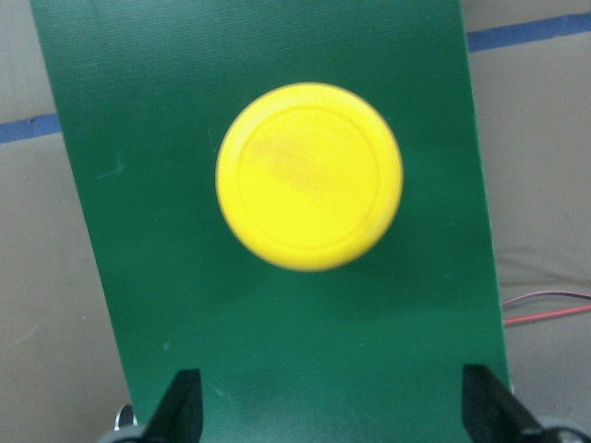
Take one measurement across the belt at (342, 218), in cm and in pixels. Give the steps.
Physical size: about 14.9 cm
Edges: (85, 222), (487, 217)
Size in pixels = sqrt((487 - 85)^2 + (222 - 217)^2) = 402 px
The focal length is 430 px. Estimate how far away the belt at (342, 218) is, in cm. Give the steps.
Distance = focal length * physical size / size in pixels = 430 * 14.9 / 402 = 15.9 cm
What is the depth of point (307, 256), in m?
0.125
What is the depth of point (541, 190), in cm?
23.2
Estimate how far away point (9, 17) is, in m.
0.222
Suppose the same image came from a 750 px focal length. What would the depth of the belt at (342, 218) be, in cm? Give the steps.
Distance = focal length * physical size / size in pixels = 750 * 14.9 / 402 = 27.8 cm
